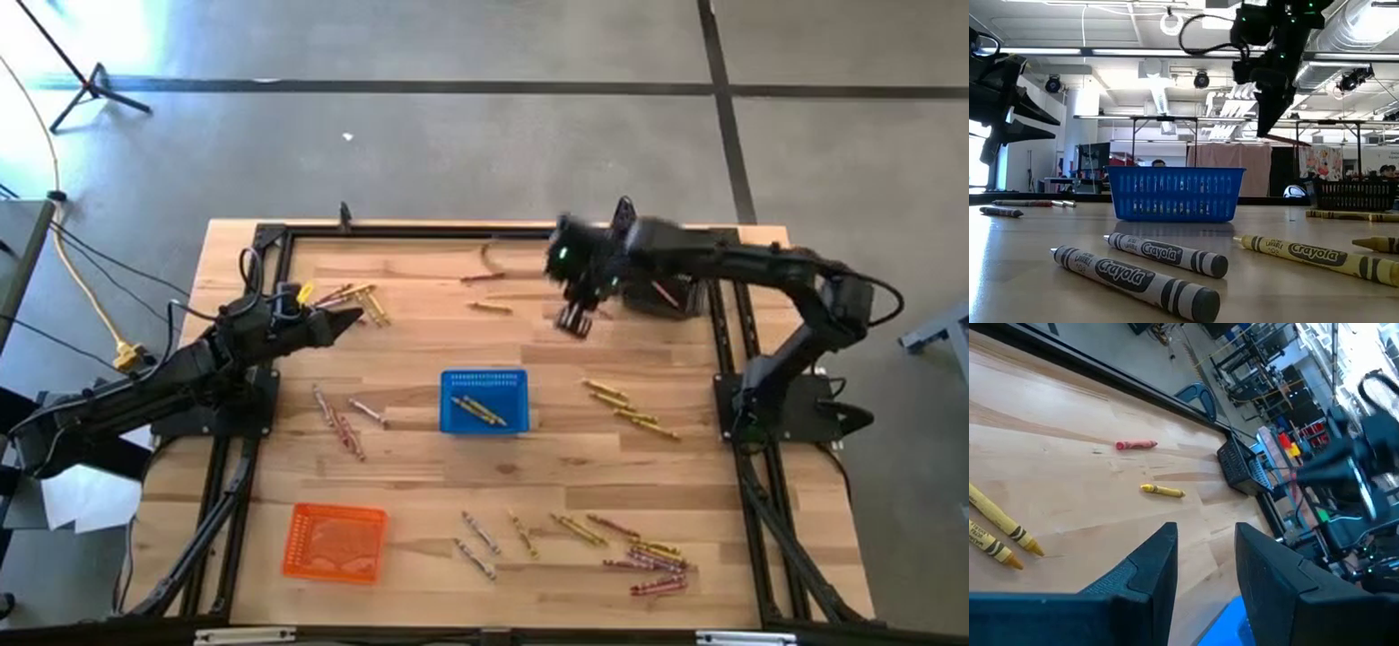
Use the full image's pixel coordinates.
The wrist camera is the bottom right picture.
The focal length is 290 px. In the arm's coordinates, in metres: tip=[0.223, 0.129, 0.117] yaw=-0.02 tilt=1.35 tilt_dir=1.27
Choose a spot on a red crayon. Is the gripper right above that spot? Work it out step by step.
Red crayon: at (1138, 444)
Where the gripper would land: (1014, 633)
Gap right in the image ≈ 0.046 m
Gap up in the image ≈ 0.247 m
Image right, in the arm's axes = (cos(yaw), sin(yaw)) = (cos(-0.02), sin(-0.02)) = (1.000, -0.020)
Image up, in the arm's axes = (-sin(yaw), cos(yaw)) = (0.020, 1.000)
Move = gap right × image right + gap up × image up = 0.046 × (1.000, -0.020) + 0.247 × (0.020, 1.000) = (0.051, 0.246) m
Goal = tip + move = (0.223, 0.129) + (0.051, 0.246) = (0.274, 0.375) m
Length of the move = √(0.051² + 0.246²) = 0.251 m
Lined up (within 0.02 m)? 0.251 ≥ 0.02, so no
